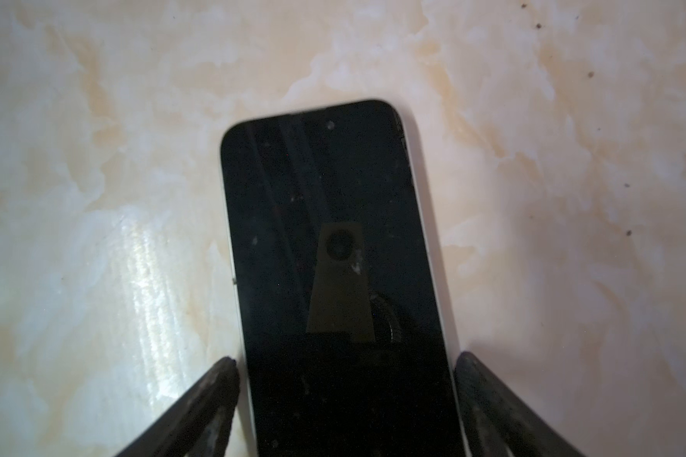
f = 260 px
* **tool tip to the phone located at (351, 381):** 0.5 centimetres
